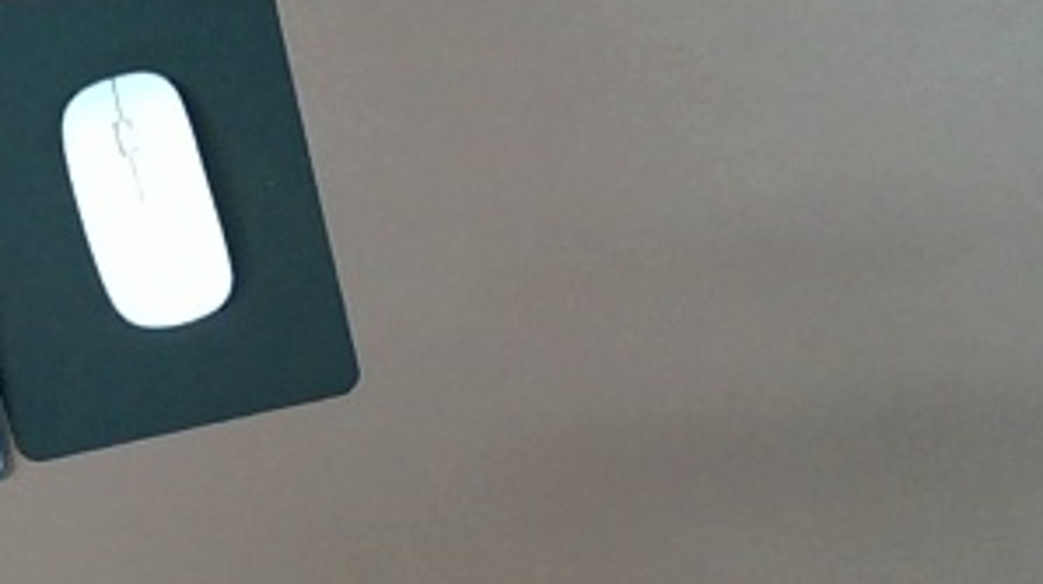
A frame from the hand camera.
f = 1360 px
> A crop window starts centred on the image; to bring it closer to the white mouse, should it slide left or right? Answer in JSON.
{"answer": "left"}
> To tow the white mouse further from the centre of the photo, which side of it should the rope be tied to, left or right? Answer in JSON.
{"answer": "left"}
